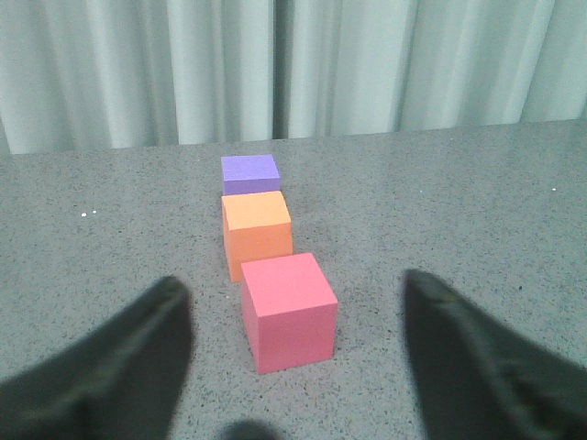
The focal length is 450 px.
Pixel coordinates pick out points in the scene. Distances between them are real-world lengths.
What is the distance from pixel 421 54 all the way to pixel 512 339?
745mm

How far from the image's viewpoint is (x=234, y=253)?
0.409 metres

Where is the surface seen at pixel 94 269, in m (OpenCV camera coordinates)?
(-0.192, 0.068, 0.435)

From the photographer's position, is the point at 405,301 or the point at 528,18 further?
the point at 528,18

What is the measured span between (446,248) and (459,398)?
1.382 ft

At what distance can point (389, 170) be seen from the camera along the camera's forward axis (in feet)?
2.104

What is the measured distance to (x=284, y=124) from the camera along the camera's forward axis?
746 millimetres

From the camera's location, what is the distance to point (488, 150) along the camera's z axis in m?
0.708

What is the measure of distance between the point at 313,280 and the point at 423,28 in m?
0.551

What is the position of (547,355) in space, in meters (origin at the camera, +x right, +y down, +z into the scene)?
(0.042, 0.026, 0.075)

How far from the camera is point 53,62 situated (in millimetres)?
628

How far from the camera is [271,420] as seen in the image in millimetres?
309

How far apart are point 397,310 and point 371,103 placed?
0.436m

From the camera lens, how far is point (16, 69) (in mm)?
596

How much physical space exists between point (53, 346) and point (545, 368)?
37.5cm

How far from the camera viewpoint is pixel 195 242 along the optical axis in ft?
1.568

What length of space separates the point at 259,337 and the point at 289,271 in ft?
0.181

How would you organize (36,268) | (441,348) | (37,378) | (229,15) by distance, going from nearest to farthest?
(37,378) < (441,348) < (36,268) < (229,15)

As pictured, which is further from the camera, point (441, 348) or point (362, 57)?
point (362, 57)

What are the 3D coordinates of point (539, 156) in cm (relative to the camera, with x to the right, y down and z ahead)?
(37.8, -6.7, 69.8)

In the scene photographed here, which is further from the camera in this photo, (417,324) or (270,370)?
(270,370)

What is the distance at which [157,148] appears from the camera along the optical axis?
2.209 feet

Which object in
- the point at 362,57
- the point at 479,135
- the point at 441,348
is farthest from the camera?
the point at 479,135
